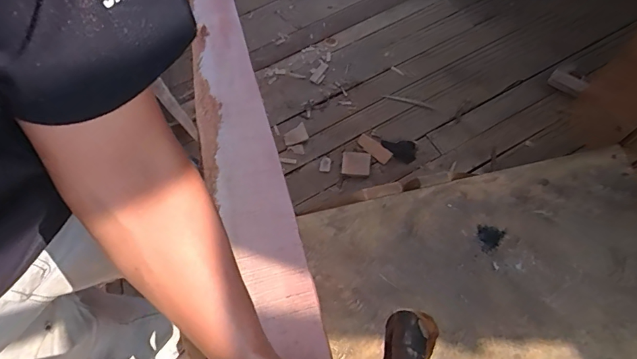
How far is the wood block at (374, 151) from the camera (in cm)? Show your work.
Edge pixels: (359, 136), (389, 160)
Actual size ≈ 11.9 cm
Apparent size = √((389 − 359)² + (160 − 136)²) = 38 px
Focal length ≈ 420 px
Distance = focal length × actual size ÷ apparent size = 420 × 11.9 ÷ 38 = 131.5 cm
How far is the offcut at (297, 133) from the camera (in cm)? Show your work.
Edge pixels: (284, 141), (306, 130)
Actual size ≈ 7.9 cm
Apparent size = √((306 − 284)² + (141 − 130)²) = 25 px
Distance = focal length × actual size ÷ apparent size = 420 × 7.9 ÷ 25 = 132.7 cm
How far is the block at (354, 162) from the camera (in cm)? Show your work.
Edge pixels: (341, 163), (370, 163)
Actual size ≈ 8.9 cm
Apparent size = 370 − 341 = 29 px
Distance = focal length × actual size ÷ apparent size = 420 × 8.9 ÷ 29 = 128.9 cm
